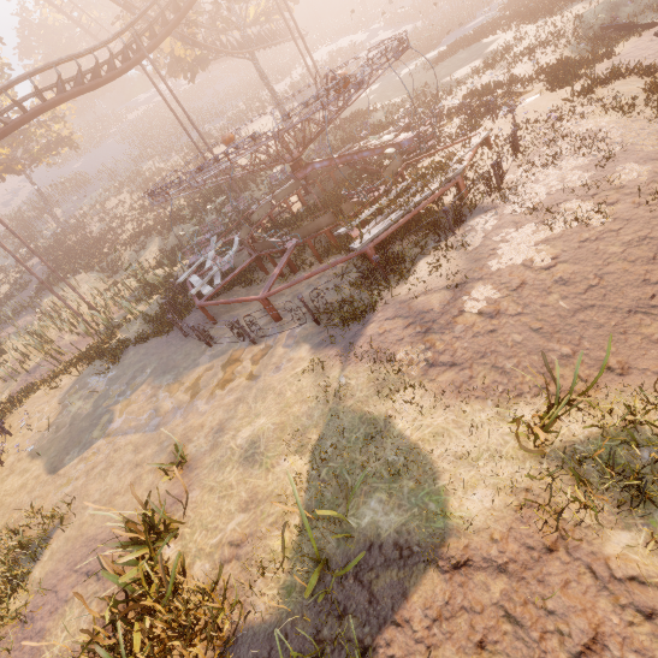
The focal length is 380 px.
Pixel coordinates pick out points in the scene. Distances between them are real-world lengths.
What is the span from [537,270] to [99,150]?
66337mm

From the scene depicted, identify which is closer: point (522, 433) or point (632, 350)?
point (522, 433)

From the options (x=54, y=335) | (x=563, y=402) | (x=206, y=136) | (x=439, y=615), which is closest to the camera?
(x=439, y=615)

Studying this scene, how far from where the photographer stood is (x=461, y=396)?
230 inches

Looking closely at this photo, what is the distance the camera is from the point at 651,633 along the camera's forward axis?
327cm

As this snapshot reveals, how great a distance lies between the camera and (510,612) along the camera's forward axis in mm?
3698

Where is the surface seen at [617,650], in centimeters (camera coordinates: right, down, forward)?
(243, 268, 326)

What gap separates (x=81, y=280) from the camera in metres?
28.0

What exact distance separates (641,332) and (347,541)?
4984 millimetres

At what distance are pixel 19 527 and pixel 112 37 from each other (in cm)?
1945

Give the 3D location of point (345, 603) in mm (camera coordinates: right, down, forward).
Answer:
(204, 3125, 4521)

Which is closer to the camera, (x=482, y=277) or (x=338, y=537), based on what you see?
(x=338, y=537)

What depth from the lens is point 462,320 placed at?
22.5ft

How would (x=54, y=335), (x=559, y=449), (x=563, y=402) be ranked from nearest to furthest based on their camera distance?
(x=563, y=402)
(x=559, y=449)
(x=54, y=335)

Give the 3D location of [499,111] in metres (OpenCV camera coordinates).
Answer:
(6.32, -8.05, 13.70)

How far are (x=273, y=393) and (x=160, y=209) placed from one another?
30.2 metres

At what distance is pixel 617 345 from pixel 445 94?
63.2 ft

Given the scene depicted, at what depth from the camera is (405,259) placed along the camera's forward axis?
30.6ft

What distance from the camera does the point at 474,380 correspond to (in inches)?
233

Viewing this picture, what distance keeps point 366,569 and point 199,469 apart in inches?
162

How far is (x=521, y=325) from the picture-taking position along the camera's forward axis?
6140 millimetres

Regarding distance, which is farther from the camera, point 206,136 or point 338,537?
point 206,136

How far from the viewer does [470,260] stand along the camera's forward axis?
26.3 ft
